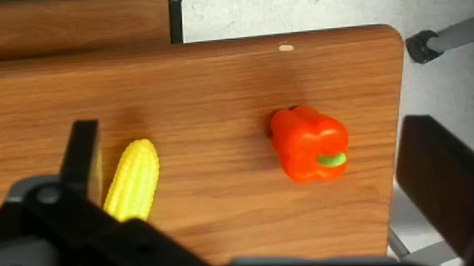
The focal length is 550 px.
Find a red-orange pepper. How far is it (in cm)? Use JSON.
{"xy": [311, 137], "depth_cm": 37.8}
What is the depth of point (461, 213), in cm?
13.1
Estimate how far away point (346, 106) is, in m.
0.434
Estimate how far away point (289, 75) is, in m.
0.419
